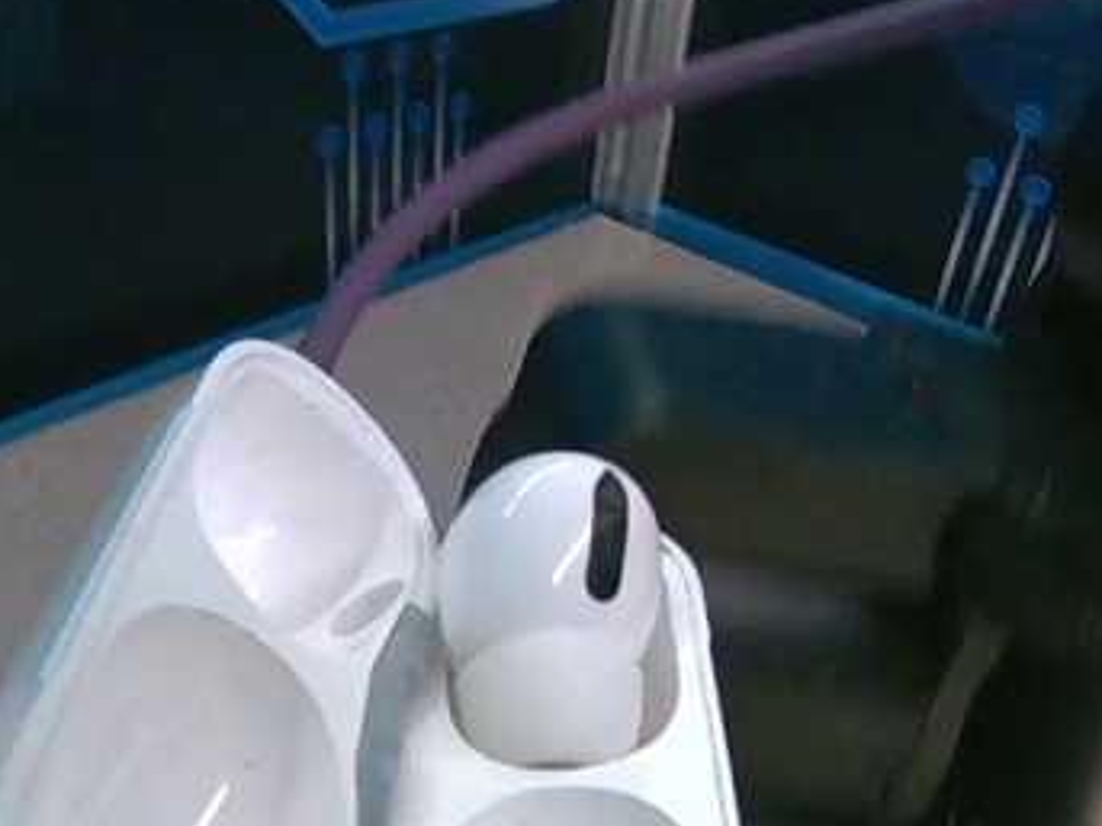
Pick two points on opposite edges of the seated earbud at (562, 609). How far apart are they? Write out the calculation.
Physical span: about 1.4 cm
Edge pixels: (441, 609), (657, 609)
Span in pixels = 657 - 441 = 216 px
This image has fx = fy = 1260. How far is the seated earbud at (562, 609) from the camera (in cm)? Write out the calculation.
Depth = focal length * physical span / span in pixels = 1260 * 1.4 / 216 = 8.2 cm
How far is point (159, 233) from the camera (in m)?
0.656
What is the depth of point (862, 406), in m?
0.153
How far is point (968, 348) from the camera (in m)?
0.179
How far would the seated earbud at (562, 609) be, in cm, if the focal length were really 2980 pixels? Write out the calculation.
Depth = focal length * physical span / span in pixels = 2980 * 1.4 / 216 = 19.3 cm
